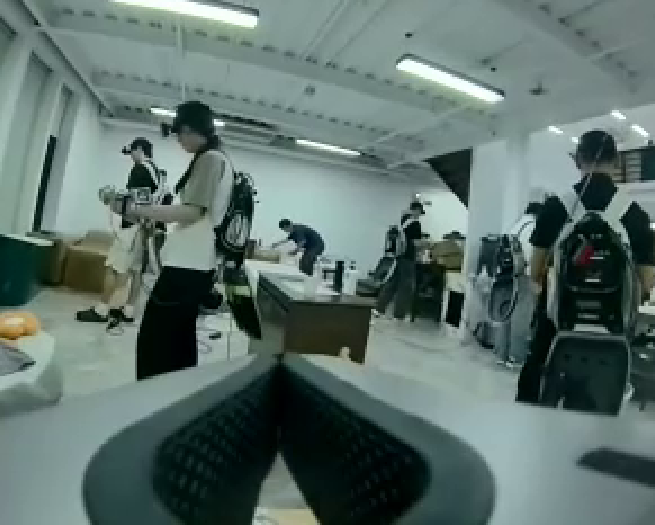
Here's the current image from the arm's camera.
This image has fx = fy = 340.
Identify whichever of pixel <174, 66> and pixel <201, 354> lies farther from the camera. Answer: pixel <174, 66>
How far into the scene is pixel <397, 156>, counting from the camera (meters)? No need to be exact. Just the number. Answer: 5.0
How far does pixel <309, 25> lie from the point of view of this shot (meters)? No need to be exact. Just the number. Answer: 2.5
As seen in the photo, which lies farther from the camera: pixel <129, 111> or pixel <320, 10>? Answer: pixel <129, 111>
